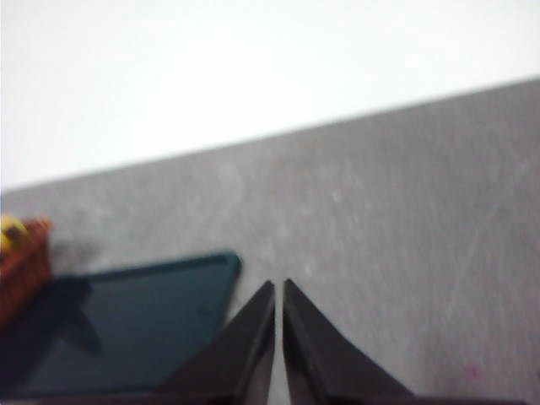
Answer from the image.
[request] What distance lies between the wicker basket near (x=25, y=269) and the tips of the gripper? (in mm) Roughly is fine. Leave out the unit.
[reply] 448
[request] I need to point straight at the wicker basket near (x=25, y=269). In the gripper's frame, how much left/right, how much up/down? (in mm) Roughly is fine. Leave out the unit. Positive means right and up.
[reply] -298, -167
